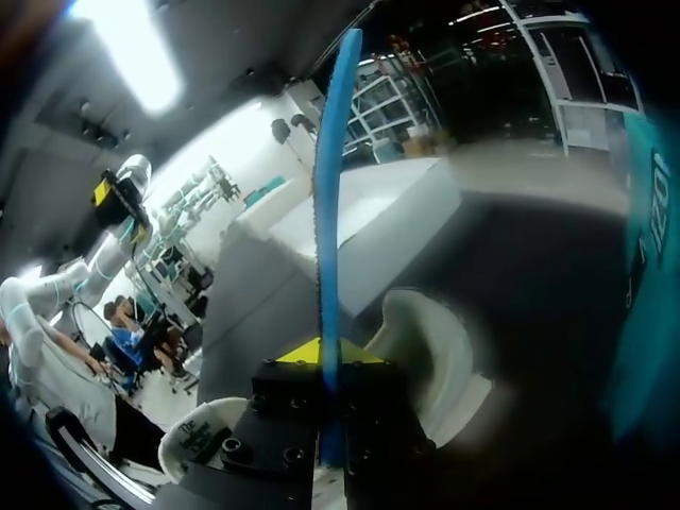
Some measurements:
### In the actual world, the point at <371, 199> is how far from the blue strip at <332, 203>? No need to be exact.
Roughly 2ft.

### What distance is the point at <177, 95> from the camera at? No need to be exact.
Roughly 8ft.

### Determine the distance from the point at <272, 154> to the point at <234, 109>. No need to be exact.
Roughly 4ft.

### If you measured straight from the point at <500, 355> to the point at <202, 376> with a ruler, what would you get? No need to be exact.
Roughly 2ft.

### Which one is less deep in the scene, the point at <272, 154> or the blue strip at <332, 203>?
The blue strip at <332, 203>.

